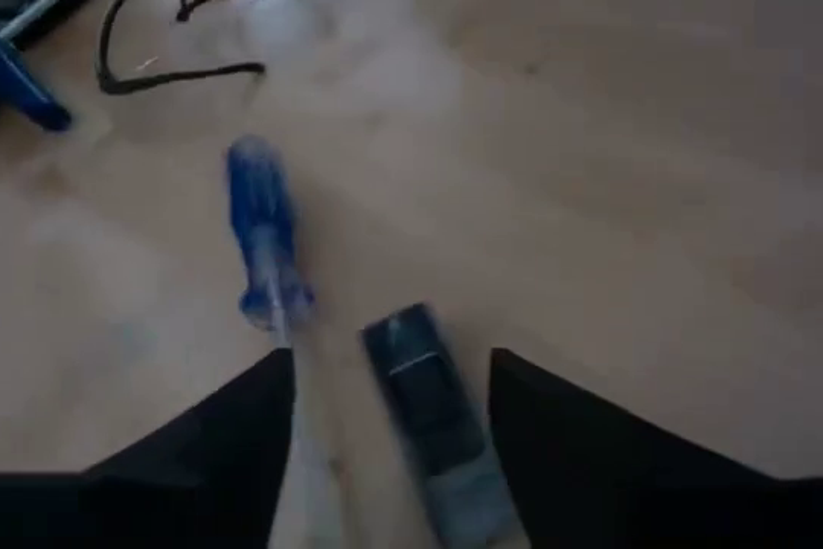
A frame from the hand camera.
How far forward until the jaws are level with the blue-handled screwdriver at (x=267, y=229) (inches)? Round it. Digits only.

3

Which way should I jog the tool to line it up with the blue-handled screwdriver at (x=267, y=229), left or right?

left

